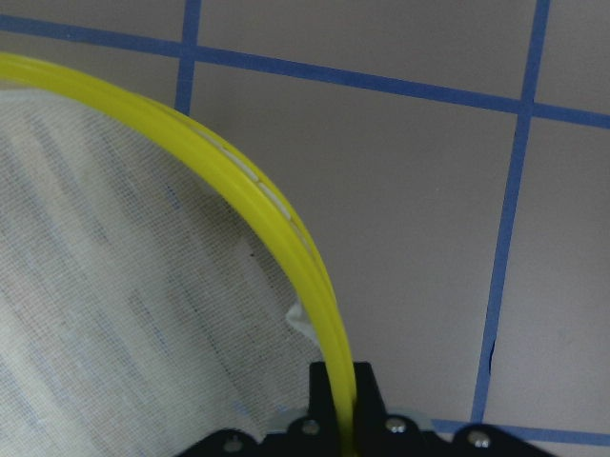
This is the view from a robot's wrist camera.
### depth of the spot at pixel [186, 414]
165mm

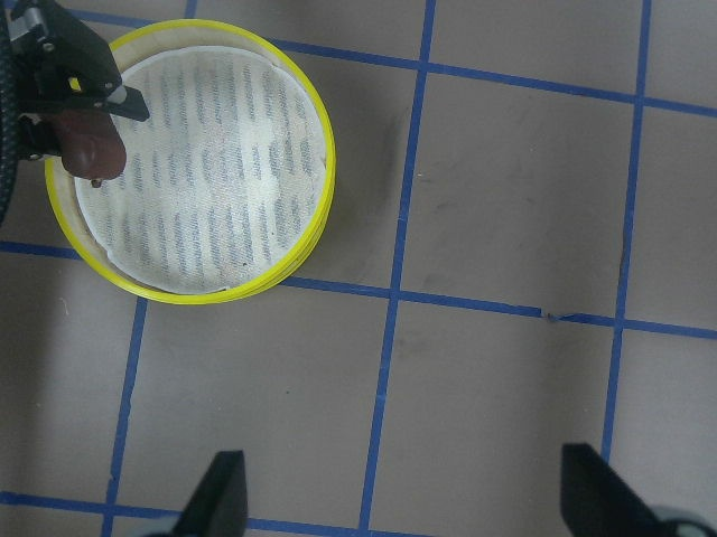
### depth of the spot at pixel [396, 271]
523mm

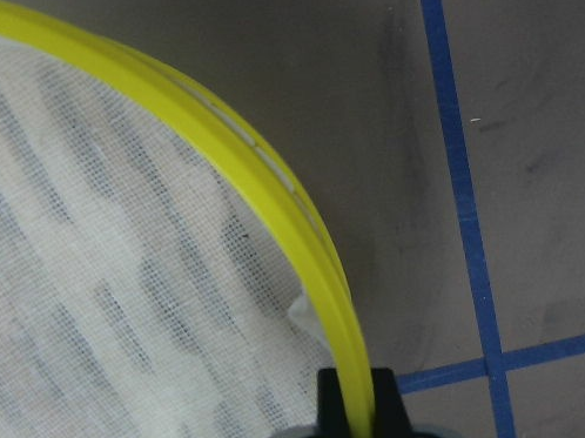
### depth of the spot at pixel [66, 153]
156mm

